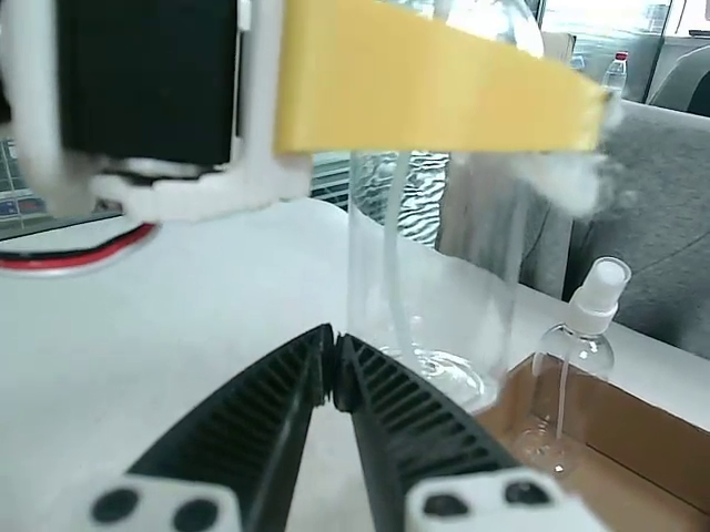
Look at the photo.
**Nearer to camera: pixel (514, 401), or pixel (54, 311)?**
That's pixel (514, 401).

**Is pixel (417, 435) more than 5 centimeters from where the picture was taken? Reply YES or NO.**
YES

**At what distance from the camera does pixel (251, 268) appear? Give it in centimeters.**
Somewhere near 56.1 centimeters.

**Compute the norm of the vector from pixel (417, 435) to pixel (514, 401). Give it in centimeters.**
I get 26.3 centimeters.

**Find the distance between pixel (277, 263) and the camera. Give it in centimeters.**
It's about 57.9 centimeters away.

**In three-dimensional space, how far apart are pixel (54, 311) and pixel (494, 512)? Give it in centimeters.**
That's roughly 49.2 centimeters.

